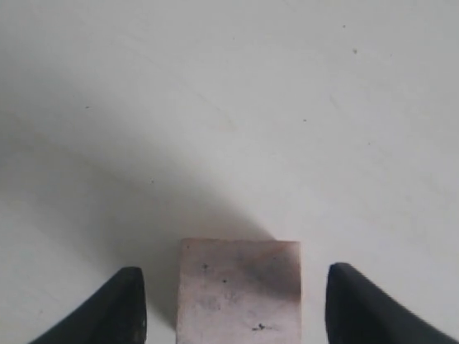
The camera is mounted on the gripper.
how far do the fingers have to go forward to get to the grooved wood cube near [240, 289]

About 0.011 meters

